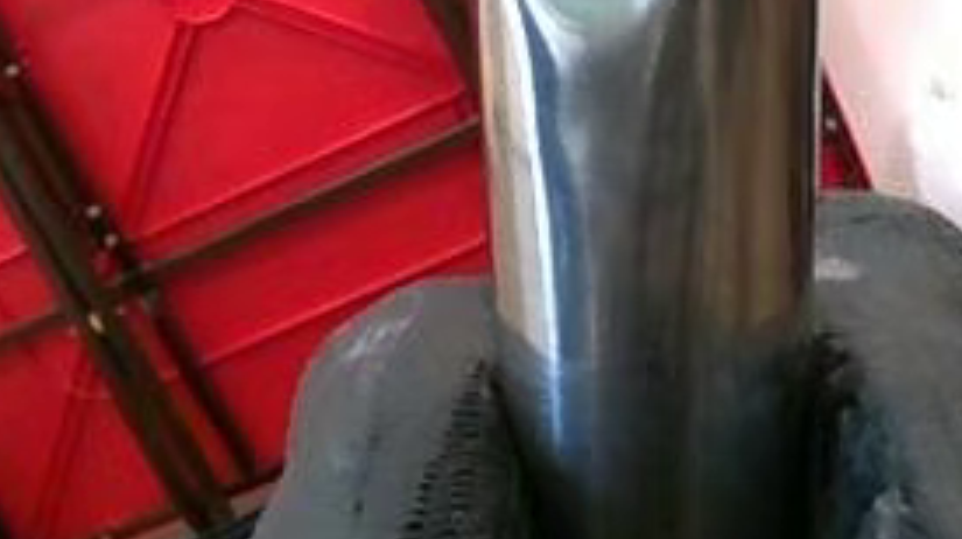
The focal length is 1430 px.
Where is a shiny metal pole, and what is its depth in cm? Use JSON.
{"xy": [683, 306], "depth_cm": 6.9}
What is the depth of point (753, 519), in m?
0.074
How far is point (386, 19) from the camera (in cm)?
112.7
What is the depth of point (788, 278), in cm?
7.1
